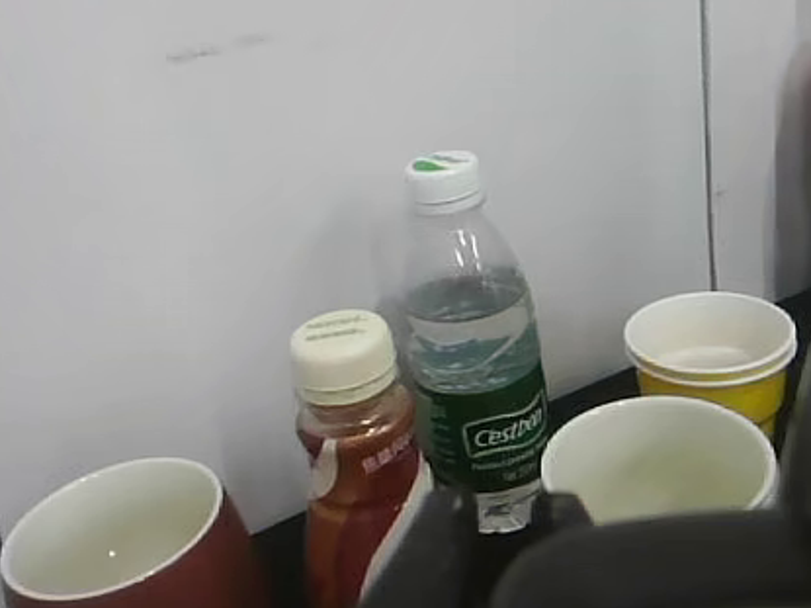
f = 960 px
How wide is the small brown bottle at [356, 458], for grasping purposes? Maybe 0.033 m.
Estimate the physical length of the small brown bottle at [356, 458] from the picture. Estimated 0.079 m.
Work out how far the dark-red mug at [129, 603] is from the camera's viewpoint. 0.311 m, roughly.
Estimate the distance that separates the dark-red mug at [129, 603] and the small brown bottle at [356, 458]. I get 0.095 m.
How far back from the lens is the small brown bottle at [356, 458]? Estimated at 0.285 m.
